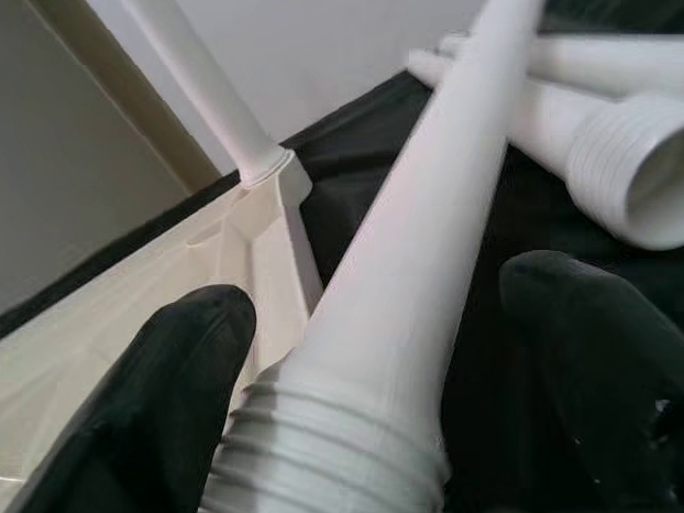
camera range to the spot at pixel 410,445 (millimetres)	76
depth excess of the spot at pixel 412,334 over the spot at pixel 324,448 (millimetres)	23
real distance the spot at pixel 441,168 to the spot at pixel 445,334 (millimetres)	59
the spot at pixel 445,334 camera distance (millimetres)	105
